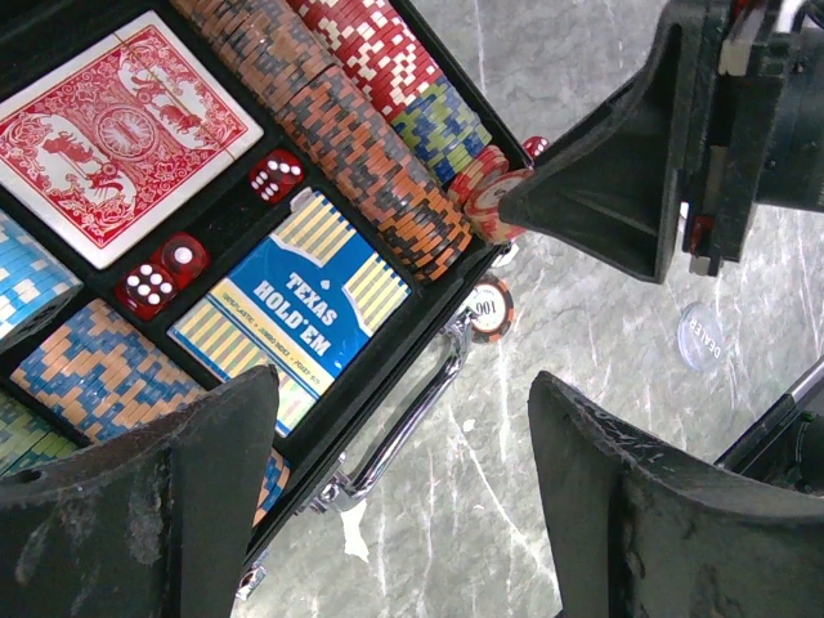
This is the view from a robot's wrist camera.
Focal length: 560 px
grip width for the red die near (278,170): 2.3 centimetres.
